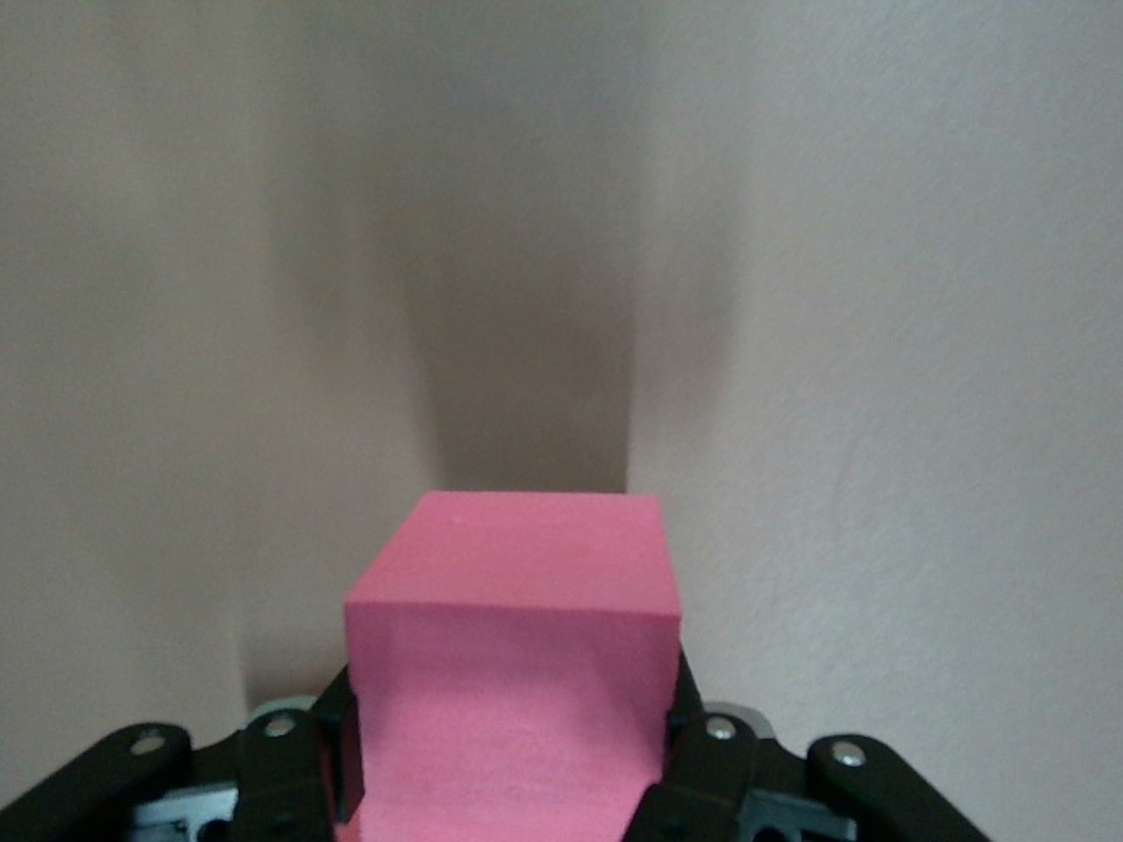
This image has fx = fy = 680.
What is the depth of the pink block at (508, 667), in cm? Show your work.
True span ≈ 5.8 cm
Edge pixels: (351, 667), (676, 667)
Span in pixels = 676 - 351 = 325 px
Depth = focal length × true span / span in pixels = 680 × 5.8 / 325 = 12.1 cm
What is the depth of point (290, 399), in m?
0.235
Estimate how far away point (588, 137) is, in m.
0.199
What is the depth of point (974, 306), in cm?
19.0
